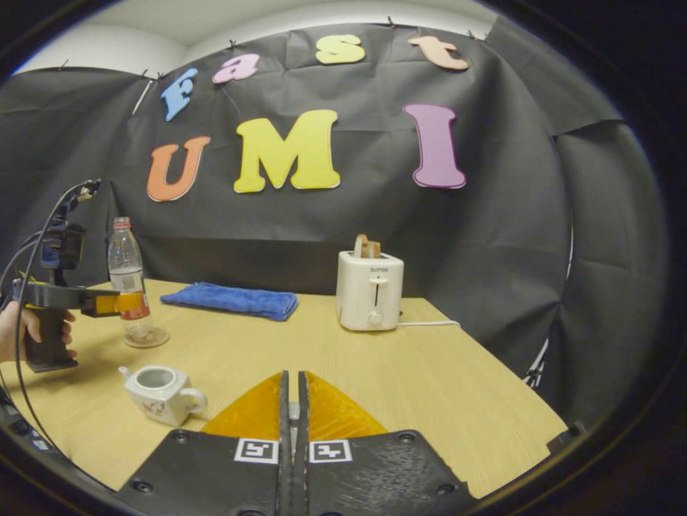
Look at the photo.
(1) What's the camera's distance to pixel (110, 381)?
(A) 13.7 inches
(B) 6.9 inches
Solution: (B) 6.9 inches
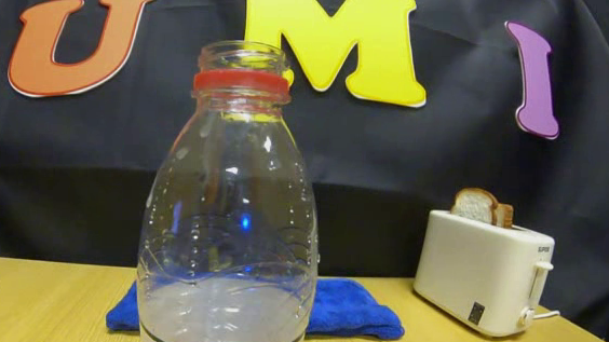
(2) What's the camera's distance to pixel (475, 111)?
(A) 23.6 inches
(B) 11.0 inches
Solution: (A) 23.6 inches
